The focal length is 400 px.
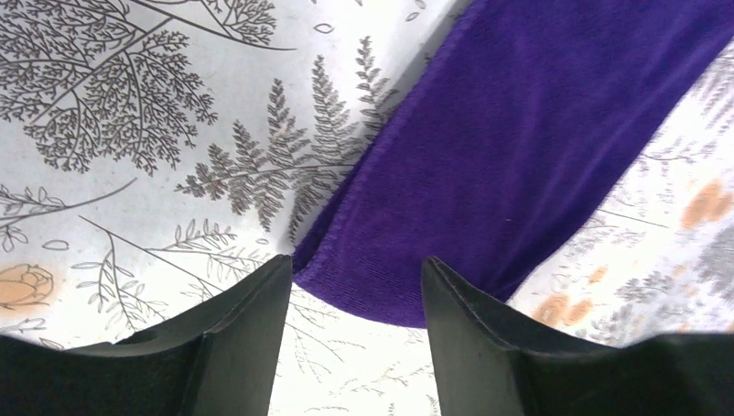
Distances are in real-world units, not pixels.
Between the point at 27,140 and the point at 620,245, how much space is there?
1.180 feet

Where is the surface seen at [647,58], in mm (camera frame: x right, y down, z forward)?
(151, -80, 212)

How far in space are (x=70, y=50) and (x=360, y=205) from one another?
4.46 inches

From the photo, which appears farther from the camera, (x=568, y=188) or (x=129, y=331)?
(x=568, y=188)

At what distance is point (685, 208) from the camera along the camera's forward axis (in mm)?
329

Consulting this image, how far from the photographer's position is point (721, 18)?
22.4cm

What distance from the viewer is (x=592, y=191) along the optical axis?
0.773 feet

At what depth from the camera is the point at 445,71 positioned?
0.540ft

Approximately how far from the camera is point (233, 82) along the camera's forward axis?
135 millimetres

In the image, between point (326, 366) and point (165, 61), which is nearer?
point (165, 61)

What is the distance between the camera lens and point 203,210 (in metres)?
0.150

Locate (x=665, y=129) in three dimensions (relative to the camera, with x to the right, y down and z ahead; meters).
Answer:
(0.199, -0.052, 0.262)

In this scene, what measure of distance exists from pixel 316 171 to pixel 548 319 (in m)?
0.243

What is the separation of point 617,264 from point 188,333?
0.342 meters

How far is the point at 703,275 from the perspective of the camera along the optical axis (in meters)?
0.418

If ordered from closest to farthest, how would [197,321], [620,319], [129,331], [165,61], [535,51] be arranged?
[197,321]
[165,61]
[129,331]
[535,51]
[620,319]

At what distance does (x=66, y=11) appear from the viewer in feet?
0.355

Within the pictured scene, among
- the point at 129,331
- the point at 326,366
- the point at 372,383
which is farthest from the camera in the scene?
the point at 372,383

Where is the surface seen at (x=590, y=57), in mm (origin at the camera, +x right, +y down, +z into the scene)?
(111, -75, 196)

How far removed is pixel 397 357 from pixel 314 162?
0.482 feet

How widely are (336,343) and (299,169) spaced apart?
0.349 ft

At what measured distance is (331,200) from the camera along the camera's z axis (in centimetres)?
17.3

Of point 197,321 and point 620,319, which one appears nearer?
point 197,321
